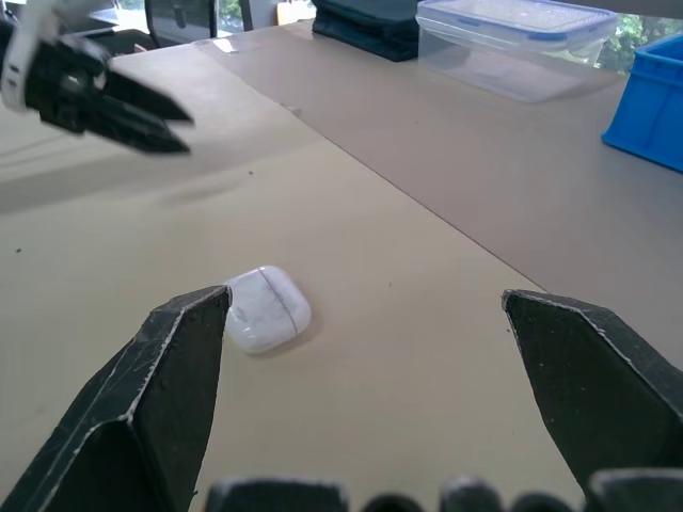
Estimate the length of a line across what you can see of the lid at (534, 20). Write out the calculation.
Physical size ≈ 19.0 cm
Opposite edges: (438, 20), (615, 20)
Apparent size = 615 − 438 = 177 px
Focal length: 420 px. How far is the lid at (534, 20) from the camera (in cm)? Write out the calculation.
Distance = focal length × physical size / apparent size = 420 × 19.0 / 177 = 45.1 cm
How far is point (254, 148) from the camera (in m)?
0.40
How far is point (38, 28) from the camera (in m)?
0.28
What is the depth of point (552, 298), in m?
0.09
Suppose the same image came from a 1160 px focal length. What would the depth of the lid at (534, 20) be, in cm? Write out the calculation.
Distance = focal length × physical size / apparent size = 1160 × 19.0 / 177 = 124.5 cm
